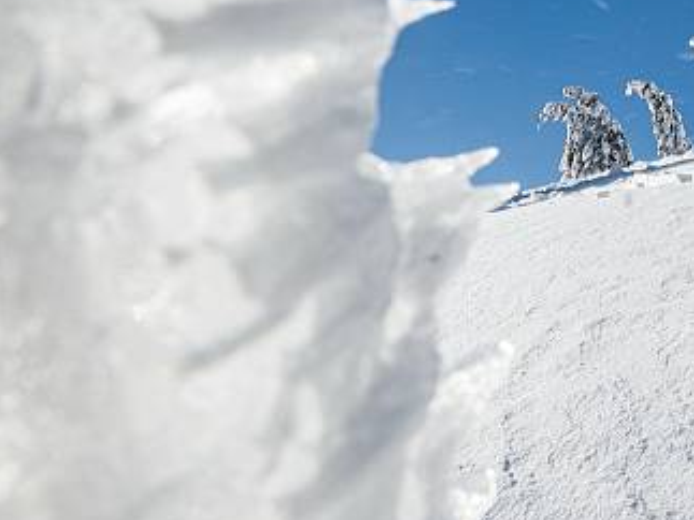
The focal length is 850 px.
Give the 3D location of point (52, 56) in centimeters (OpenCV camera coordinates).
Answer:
(-22, -15, 61)

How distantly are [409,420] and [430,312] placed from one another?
0.32ft

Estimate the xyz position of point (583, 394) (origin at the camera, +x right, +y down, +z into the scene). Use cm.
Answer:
(50, 28, 187)

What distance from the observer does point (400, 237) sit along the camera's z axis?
762mm

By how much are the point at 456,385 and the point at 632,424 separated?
38.4 inches

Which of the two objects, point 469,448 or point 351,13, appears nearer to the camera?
point 351,13

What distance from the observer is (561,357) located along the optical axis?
2.11 metres

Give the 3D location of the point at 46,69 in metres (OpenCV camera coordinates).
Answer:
(-0.22, -0.14, 0.61)

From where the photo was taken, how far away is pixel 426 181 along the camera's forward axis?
0.80m

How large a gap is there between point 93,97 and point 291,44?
169mm

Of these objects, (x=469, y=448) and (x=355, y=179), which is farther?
(x=469, y=448)

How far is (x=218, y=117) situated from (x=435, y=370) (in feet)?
0.99

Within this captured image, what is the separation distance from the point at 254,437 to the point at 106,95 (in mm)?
280

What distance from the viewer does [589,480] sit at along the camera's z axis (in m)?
1.55

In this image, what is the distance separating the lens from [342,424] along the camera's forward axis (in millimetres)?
710

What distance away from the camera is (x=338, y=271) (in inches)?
27.7

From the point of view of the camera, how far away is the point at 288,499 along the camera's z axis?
26.5 inches

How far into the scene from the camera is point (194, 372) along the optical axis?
64cm

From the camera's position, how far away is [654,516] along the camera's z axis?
1.40 metres

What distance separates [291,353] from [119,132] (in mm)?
216
